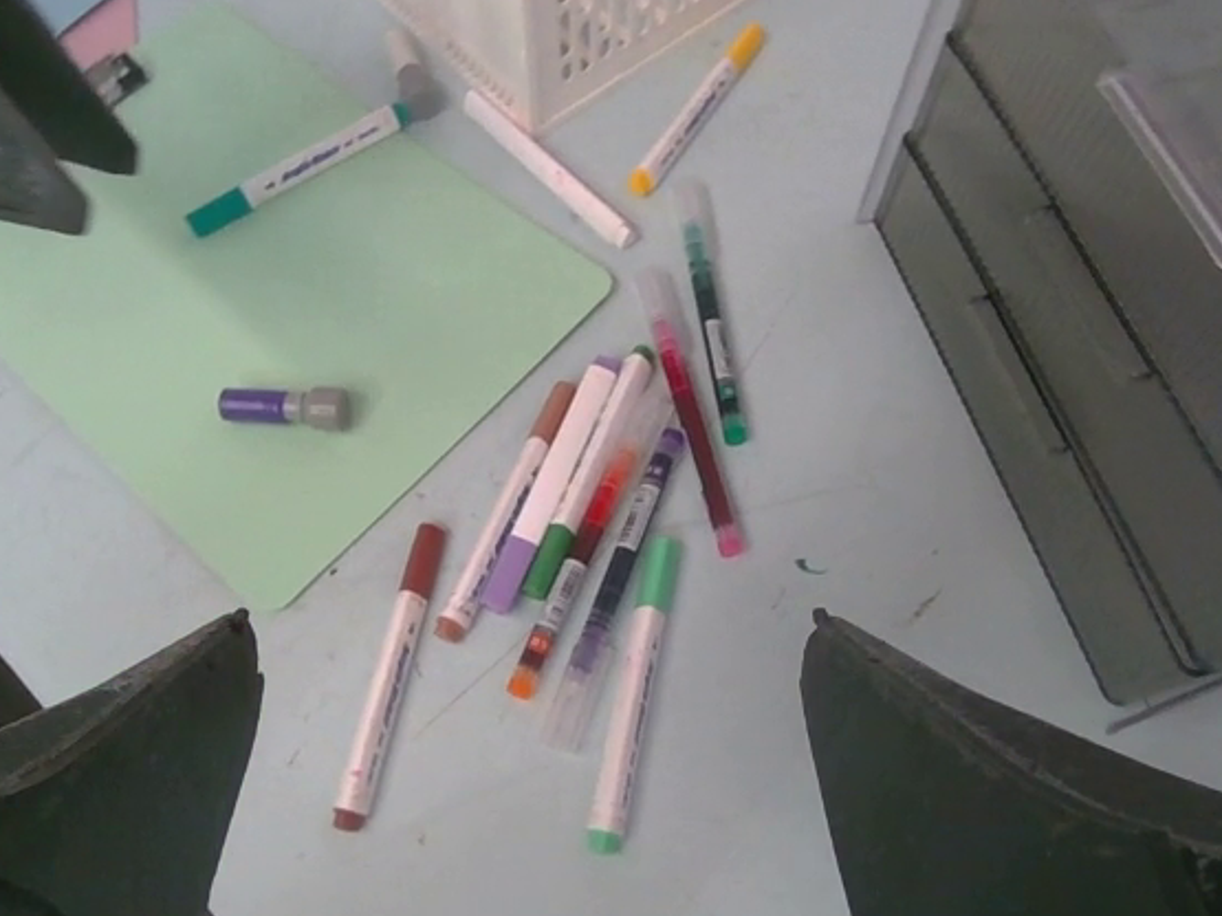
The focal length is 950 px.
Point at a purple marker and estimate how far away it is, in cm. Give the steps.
Location: (313, 406)
Opposite edges: (219, 409), (348, 409)
Apparent span = 348 − 219 = 129 px
Physical span ≈ 5.8 cm
Depth = focal length × physical span / apparent span = 950 × 5.8 / 129 = 42.7 cm
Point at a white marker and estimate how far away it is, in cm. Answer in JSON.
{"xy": [580, 197], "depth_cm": 44.9}
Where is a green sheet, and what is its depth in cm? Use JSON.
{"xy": [390, 289], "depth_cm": 44.4}
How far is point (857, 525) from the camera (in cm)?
38.6
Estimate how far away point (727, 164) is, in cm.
46.4
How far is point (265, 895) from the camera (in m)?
0.345
